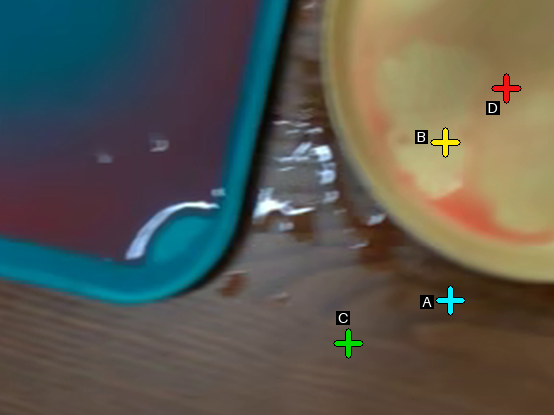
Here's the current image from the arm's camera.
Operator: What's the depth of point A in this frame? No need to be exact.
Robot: Depth: 27 cm.
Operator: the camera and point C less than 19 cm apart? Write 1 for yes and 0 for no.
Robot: 0
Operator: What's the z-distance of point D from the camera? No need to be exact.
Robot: About 26 cm from the camera.
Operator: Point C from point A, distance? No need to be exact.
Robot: Close to 5 cm.
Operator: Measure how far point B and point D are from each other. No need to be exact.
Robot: Around 4 cm, point to point.
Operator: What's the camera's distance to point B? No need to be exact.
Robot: It's roughly 27 cm from the lens.
